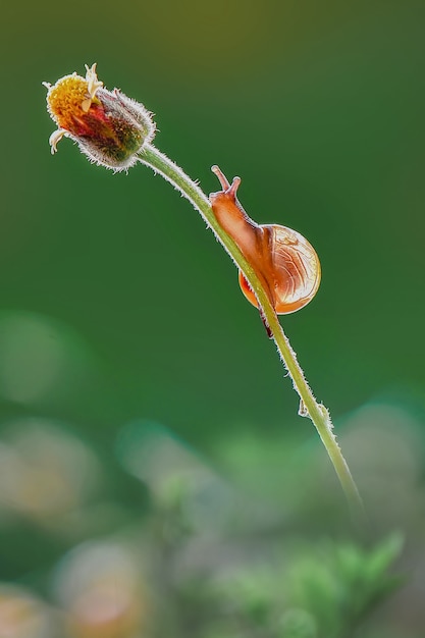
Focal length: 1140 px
distance the yellow flower center near (x=68, y=99) to the plant stem near (x=270, y=319) (centimetres) ... 3
depth at the yellow flower center (centimetres) ... 12
the flower bud camera depth (centimetres) ... 12
